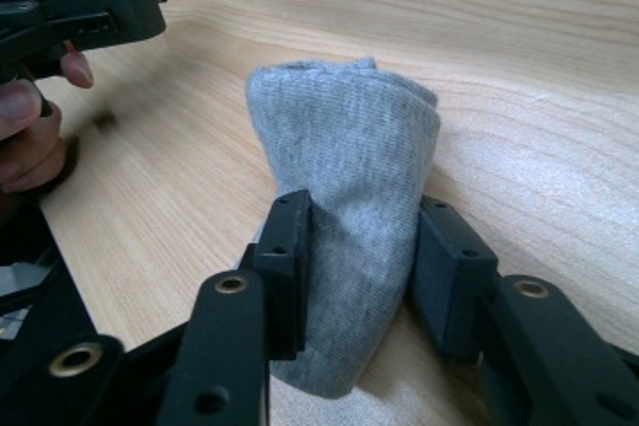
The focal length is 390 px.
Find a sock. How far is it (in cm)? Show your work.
Pixel: (352, 205)
Edge pixels: (339, 65), (366, 362)
Span in the image = sqrt((366 - 339)^2 + (362 - 65)^2) = 298 px
Real span ≈ 6.6 cm
Distance from the camera = focal length * real span / span in the image = 390 * 6.6 / 298 = 8.6 cm
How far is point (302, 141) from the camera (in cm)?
8.9
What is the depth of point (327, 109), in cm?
8.5
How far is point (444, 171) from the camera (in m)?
0.12
